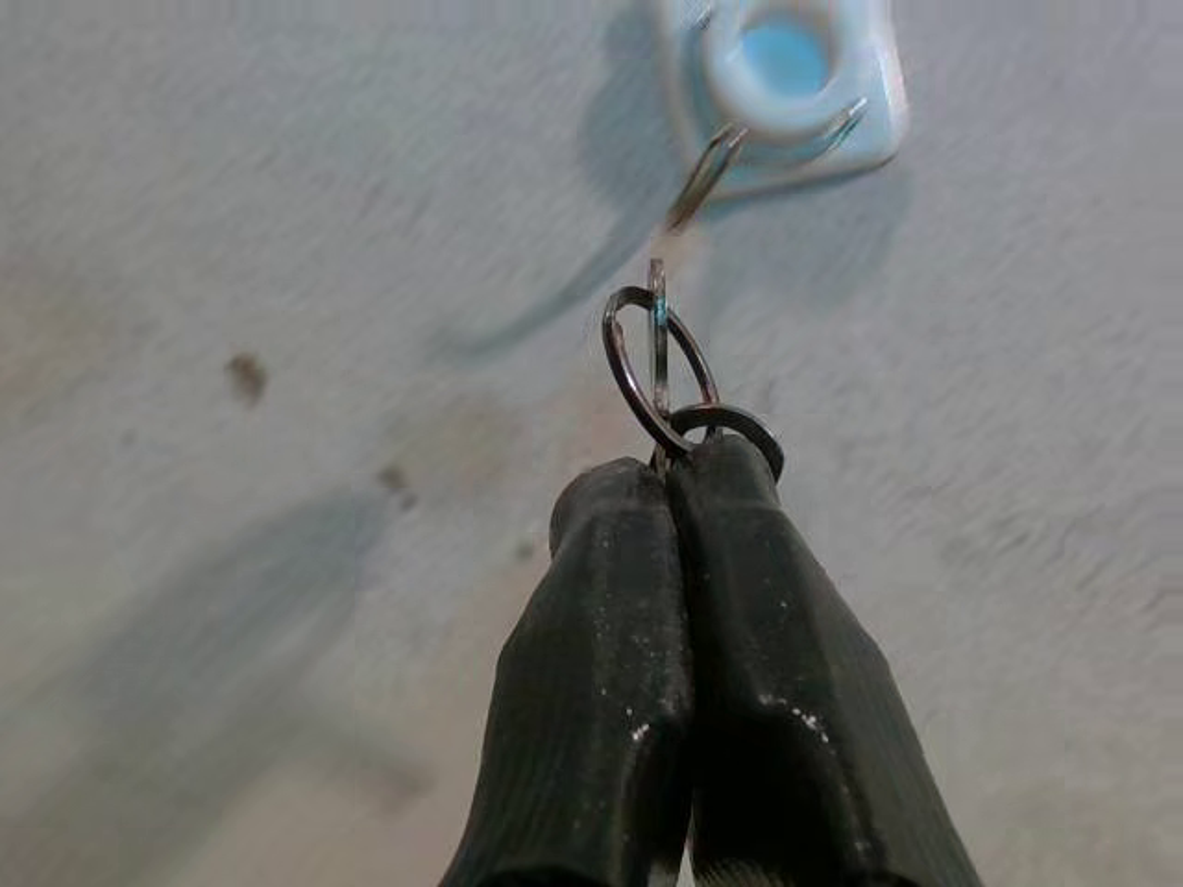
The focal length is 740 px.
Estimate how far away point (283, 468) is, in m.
0.153
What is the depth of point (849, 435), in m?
0.149
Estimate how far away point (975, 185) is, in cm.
14.7
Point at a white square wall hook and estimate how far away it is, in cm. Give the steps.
Position in the image: (799, 72)
Edges: (670, 102), (898, 67)
Size in the image = sqrt((898 - 670)^2 + (102 - 67)^2) = 231 px
Physical size ≈ 4.7 cm
Depth = focal length * physical size / size in the image = 740 * 4.7 / 231 = 15.1 cm
